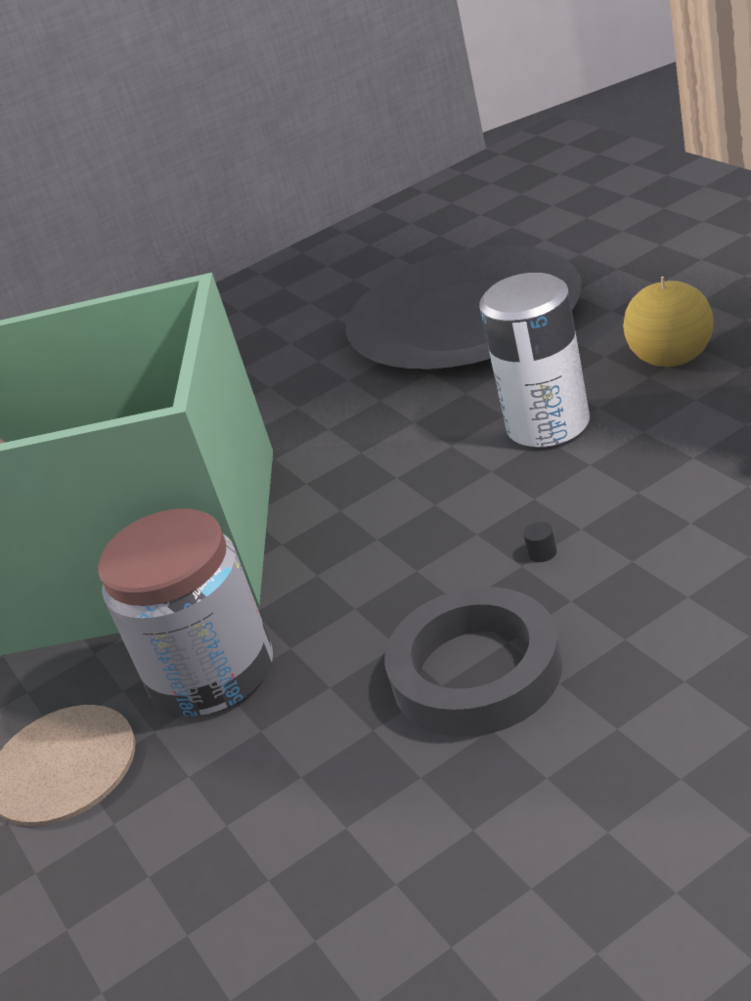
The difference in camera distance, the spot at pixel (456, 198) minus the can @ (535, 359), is 46.0 centimetres.
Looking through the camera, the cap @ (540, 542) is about 91.4 centimetres away.
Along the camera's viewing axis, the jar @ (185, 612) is 82.5 centimetres out.
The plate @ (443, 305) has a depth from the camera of 124.7 centimetres.
